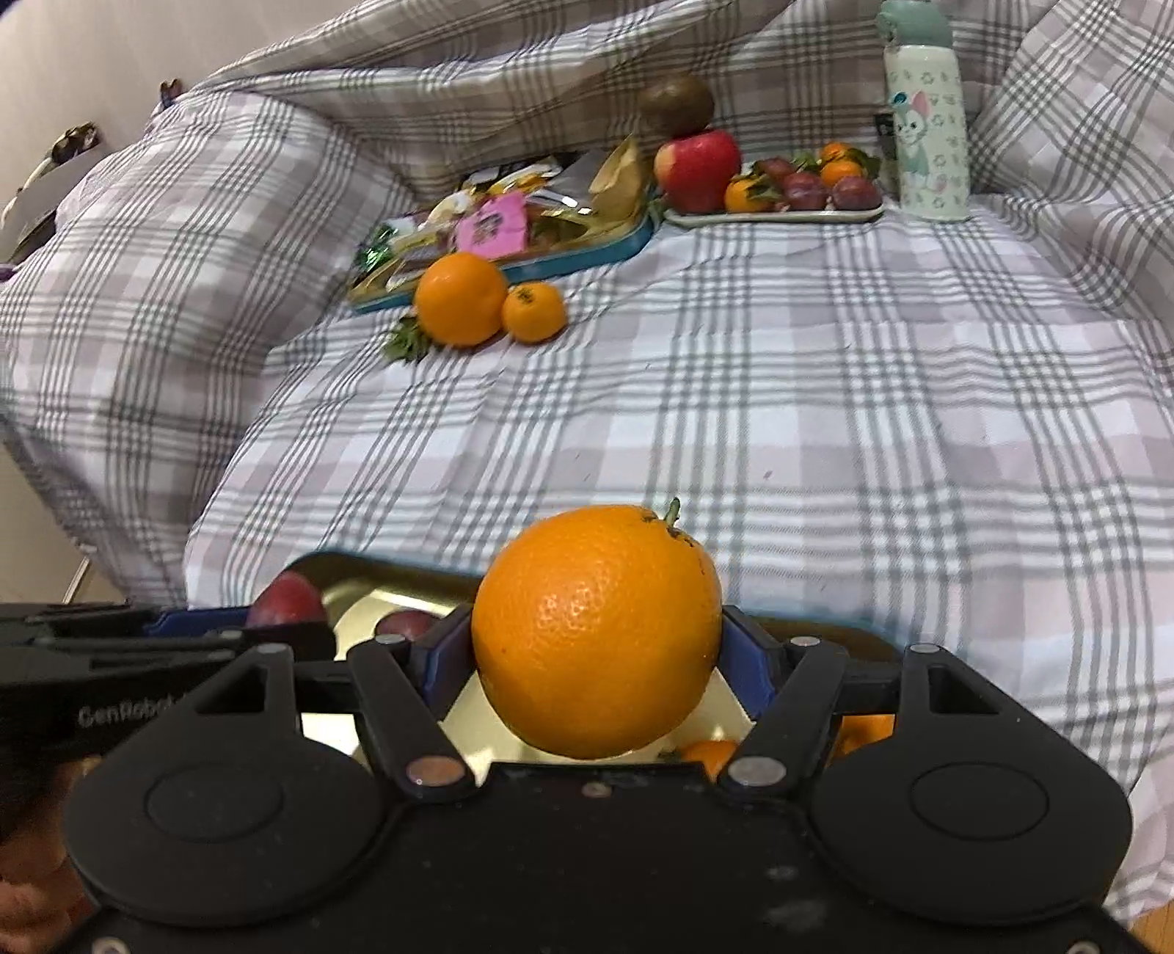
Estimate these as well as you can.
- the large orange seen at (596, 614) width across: 2 inches
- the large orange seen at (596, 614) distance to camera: 4 inches
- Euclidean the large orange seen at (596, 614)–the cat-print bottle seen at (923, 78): 18 inches
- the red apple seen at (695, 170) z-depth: 15 inches
